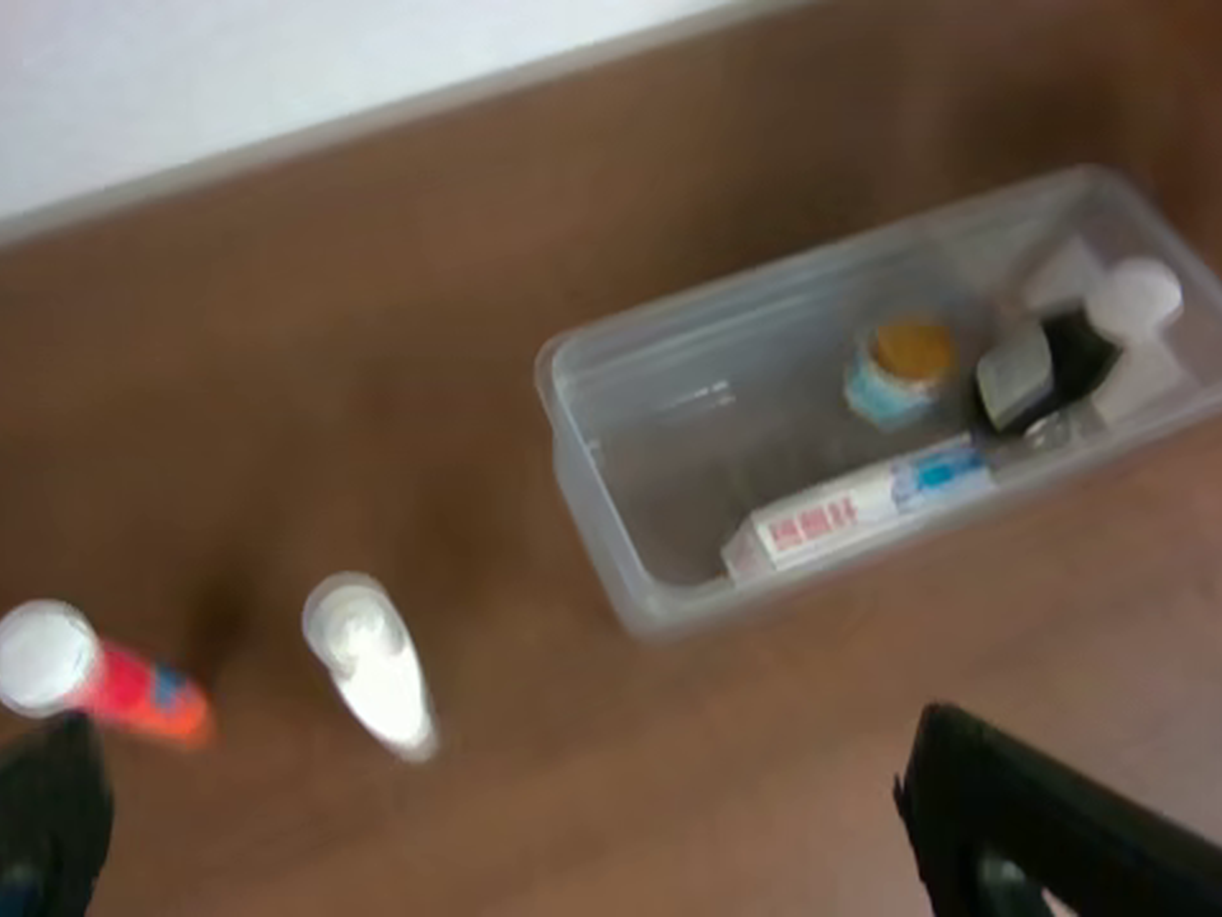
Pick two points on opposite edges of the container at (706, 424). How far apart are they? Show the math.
Actual size ≈ 14.3 cm
Edge pixels: (852, 239), (954, 522)
Apparent size = √((954 − 852)² + (522 − 239)²) = 301 px
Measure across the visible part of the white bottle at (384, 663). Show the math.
Actual size ≈ 3.2 cm
Edge pixels: (339, 692), (414, 645)
Apparent size = √((414 − 339)² + (692 − 645)²) = 89 px
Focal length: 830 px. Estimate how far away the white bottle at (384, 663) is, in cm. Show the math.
Distance = focal length × actual size ÷ apparent size = 830 × 3.2 ÷ 89 = 29.8 cm
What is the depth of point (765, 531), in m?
0.384
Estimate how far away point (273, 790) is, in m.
0.388
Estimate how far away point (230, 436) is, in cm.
46.7
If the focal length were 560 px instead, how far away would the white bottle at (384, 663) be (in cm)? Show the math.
Distance = focal length × actual size ÷ apparent size = 560 × 3.2 ÷ 89 = 20.1 cm
